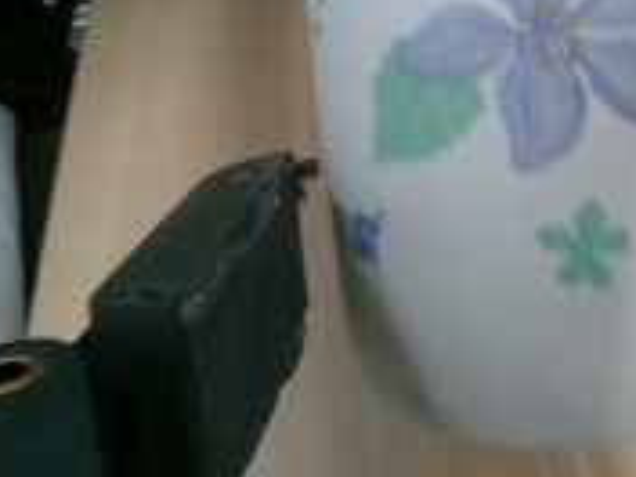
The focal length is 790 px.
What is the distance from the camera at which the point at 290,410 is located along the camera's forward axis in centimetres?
21.1

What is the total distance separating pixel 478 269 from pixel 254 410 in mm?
34

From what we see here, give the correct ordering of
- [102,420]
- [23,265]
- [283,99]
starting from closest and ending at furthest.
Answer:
1. [102,420]
2. [283,99]
3. [23,265]

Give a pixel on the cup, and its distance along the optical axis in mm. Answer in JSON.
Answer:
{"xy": [558, 56], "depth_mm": 88}

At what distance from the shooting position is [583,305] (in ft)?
0.331

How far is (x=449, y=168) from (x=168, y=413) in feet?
0.148

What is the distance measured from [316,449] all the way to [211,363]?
0.133 meters

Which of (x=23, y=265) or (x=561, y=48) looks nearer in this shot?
(x=561, y=48)

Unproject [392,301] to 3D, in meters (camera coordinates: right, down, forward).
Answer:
(0.011, 0.009, 0.114)

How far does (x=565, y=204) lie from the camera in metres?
0.096

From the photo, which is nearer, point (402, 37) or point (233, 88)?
point (402, 37)

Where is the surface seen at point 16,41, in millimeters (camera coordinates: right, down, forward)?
(-131, -89, 379)

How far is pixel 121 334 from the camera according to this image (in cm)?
7.4

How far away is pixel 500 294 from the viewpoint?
0.104m

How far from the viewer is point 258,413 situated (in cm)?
9.0

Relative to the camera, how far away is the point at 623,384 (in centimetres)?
10.4

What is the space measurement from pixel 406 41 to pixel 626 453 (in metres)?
0.125

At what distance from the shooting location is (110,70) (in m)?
0.298
